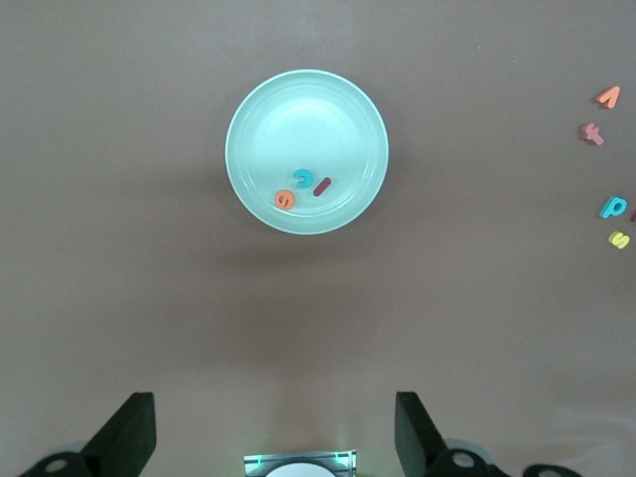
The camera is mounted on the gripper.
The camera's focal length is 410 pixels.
> Based on this wrist cam shot, is the green plate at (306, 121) left of where the TCP is now?
No
> Moving forward 20 centimeters along where it's aimed, does the hand stay short of the green plate?
Yes
